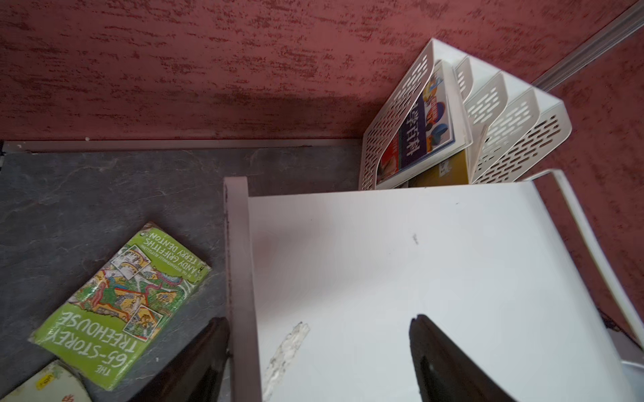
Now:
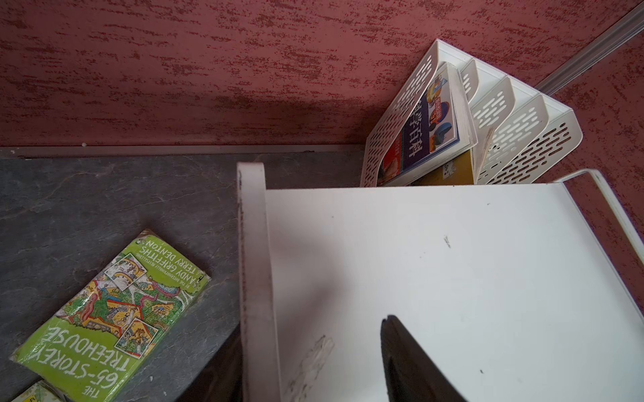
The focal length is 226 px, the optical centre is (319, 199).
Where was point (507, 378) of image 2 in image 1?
hidden
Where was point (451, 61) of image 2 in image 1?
[446, 59]
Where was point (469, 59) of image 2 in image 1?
[464, 57]
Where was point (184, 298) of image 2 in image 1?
[187, 287]
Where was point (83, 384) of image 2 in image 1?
[96, 363]
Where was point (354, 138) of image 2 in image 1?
[351, 133]
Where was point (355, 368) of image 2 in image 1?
[328, 353]
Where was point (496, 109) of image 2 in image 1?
[490, 105]
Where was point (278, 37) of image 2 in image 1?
[274, 37]
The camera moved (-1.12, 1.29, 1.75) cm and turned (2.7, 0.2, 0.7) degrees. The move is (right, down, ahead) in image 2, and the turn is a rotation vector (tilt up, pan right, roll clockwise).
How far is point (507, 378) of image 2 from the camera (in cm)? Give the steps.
Same point in image 1: hidden, so can't triangulate
Estimated depth ≈ 12.2 cm
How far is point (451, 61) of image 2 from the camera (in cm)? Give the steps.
Same point in image 1: (446, 59)
Lens distortion: small, but non-square pixels can throw off triangulation
Estimated depth ≈ 43.1 cm
